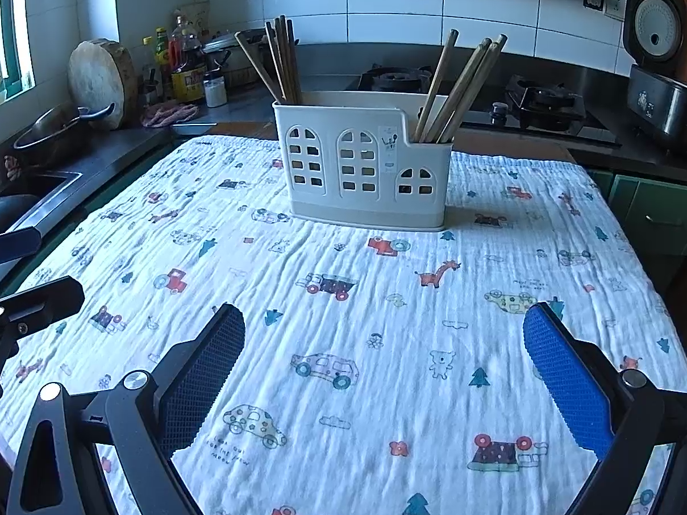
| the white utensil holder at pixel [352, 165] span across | 18.4 cm |
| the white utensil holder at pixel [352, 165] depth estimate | 36.9 cm |
